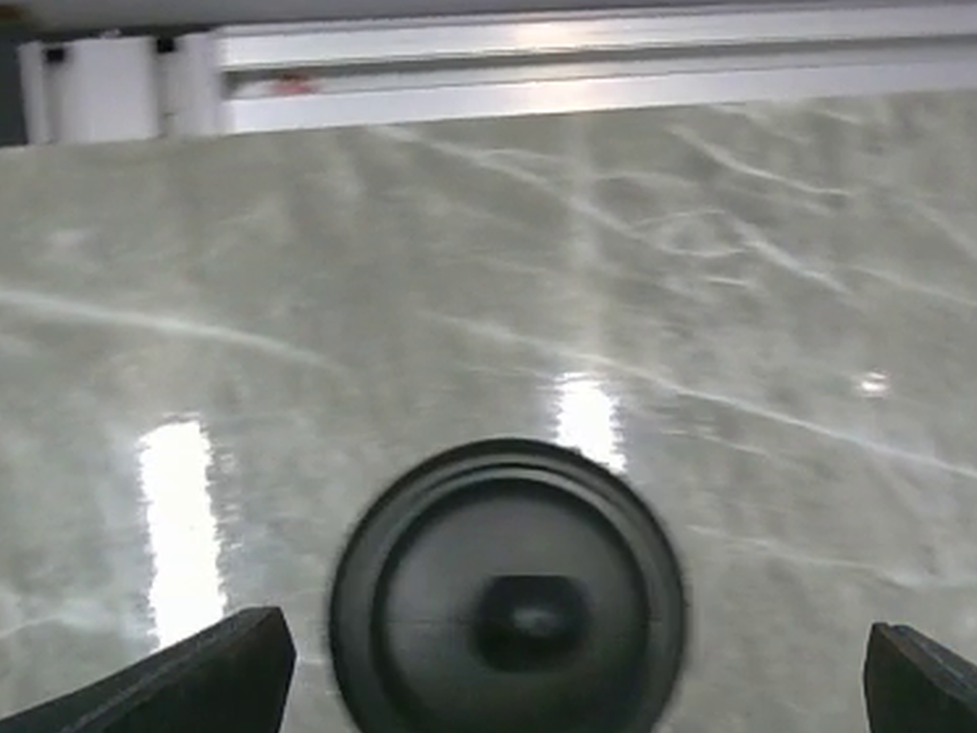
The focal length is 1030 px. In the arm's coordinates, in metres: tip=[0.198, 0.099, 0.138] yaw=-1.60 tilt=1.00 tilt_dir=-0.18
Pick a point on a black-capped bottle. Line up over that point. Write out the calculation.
Black-capped bottle: pixel (508, 621)
Going straight down, the gripper lands at: (575, 641)
Offset right in the picture ≈ -0.009 m
Offset up in the picture ≈ 0.003 m
Picture right, in the arm's axes = (cos(yaw), sin(yaw)) = (cos(-1.60), sin(-1.60)) = (-0.029, -1.000)
Picture up, in the arm's axes = (-sin(yaw), cos(yaw)) = (1.000, -0.029)
Move = offset right * picture right + offset up * picture up = -0.009 * (-0.029, -1.000) + 0.003 * (1.000, -0.029) = (0.003, 0.009) m
Goal = tip + move = (0.198, 0.099) + (0.003, 0.009) = (0.201, 0.108) m
Distance to move = sqrt(0.003^2 + 0.009^2) = 0.009 m
Lined up to begin with (within 0.02 m)? 0.009 < 0.02, so yes
